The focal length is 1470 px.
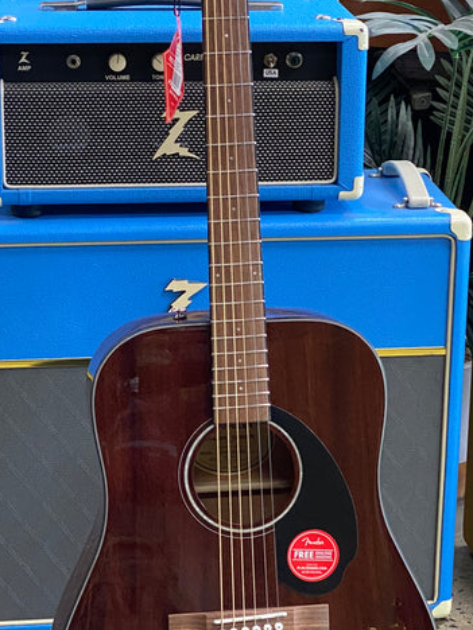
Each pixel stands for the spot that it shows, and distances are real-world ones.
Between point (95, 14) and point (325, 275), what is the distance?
1.67ft

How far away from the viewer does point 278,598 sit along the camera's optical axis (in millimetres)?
1685

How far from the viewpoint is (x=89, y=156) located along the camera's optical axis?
211cm

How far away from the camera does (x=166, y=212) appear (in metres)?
2.20

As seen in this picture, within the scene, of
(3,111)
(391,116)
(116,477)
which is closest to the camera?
(116,477)

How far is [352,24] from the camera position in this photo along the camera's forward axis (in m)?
2.11

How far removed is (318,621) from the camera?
1.70 m

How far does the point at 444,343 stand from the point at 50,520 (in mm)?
656

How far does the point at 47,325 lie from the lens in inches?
84.8

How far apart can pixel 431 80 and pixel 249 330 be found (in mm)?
1238

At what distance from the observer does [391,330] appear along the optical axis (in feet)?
7.29

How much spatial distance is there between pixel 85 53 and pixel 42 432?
56cm

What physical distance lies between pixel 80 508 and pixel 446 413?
581 millimetres

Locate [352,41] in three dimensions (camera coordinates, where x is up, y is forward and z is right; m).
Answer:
(0.39, 2.10, 0.17)

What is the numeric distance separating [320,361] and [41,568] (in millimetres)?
753

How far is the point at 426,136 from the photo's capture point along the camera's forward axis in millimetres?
2816

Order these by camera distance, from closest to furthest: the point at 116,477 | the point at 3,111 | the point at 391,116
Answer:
the point at 116,477
the point at 3,111
the point at 391,116

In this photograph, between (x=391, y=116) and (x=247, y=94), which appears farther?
(x=391, y=116)

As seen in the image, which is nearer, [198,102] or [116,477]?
[116,477]

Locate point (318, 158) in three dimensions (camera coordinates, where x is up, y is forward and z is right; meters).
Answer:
(0.23, 2.15, 0.12)

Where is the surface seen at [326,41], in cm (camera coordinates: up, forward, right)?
(39, 210, 13)

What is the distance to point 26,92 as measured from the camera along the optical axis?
2.07 meters

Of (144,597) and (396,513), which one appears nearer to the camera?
(144,597)
